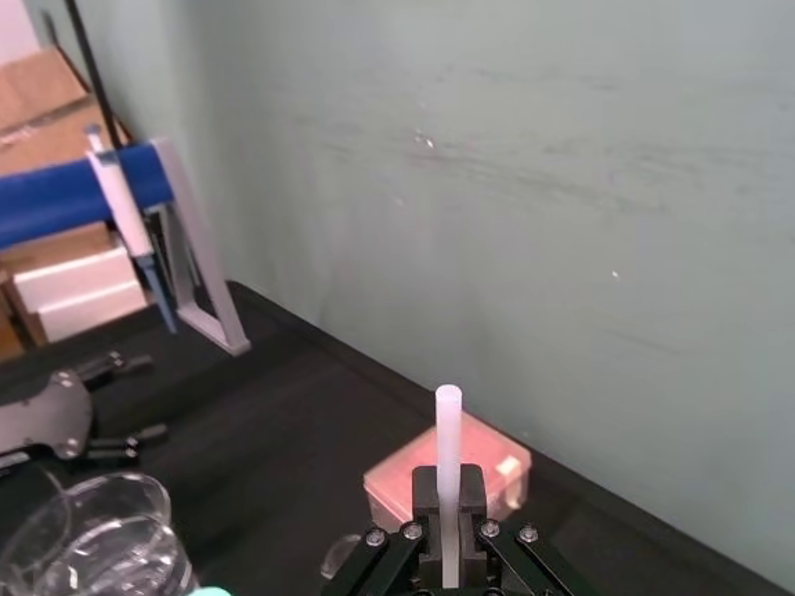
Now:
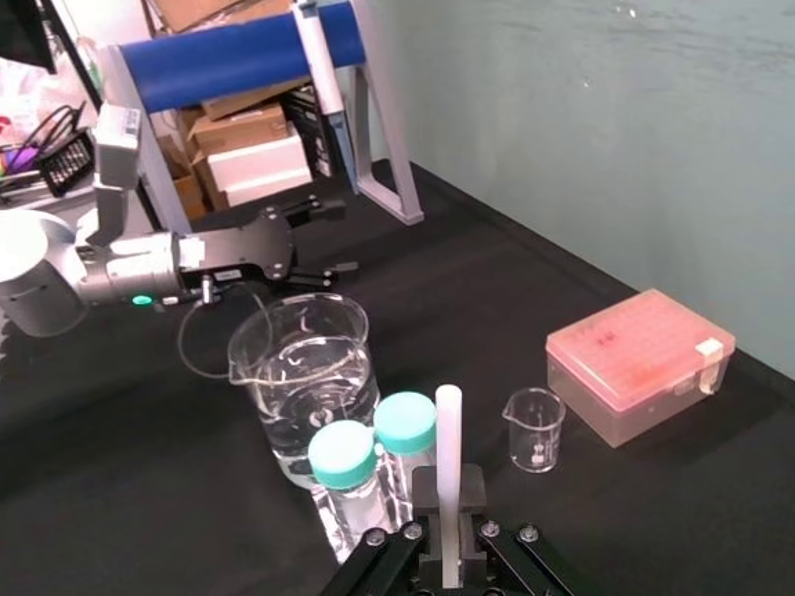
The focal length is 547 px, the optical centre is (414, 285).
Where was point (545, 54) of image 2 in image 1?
[361, 174]
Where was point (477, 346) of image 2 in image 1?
[304, 487]
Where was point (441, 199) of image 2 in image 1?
[270, 322]
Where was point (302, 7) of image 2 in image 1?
[99, 155]
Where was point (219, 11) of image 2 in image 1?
[23, 123]
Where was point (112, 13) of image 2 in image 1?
out of view
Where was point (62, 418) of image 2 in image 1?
out of view
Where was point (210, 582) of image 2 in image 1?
out of view
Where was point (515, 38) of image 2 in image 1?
[333, 158]
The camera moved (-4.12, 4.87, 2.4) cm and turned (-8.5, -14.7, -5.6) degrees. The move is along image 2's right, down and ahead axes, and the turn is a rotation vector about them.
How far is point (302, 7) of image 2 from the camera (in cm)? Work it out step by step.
In image 1: (99, 155)
Lens distortion: small
Corrected for the turn = (99, 155) rotated by (8.5, 14.7, 5.6) degrees = (271, 61)
Parallax in y = 61 - 7 = 54 px
Pixels from centre = 61 - 285 = -224 px
Depth = (focal length * move down - pixels from centre * move ahead) / parallax = (547 * 4.87 - (-224) * 2.4) / 54 = (2663.89 - (-537.6)) / 54 = 3201.49 / 54 = 59.3 cm
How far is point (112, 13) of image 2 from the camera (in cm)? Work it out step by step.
In image 1: out of view, so can't triangulate
Depth by eye ≈ 224.1 cm
